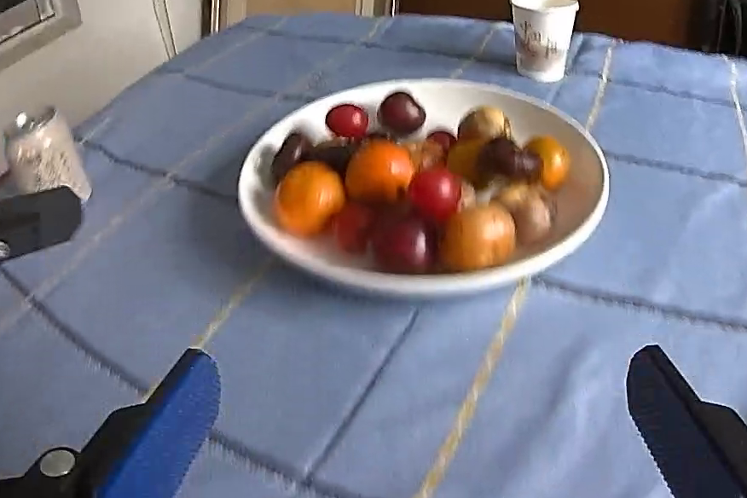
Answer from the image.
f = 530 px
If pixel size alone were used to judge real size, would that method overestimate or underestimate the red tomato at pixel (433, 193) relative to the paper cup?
Overestimate.
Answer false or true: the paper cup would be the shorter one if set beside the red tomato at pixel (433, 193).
False.
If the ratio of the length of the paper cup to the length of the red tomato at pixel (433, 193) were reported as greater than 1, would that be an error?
No.
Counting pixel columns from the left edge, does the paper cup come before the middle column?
No.
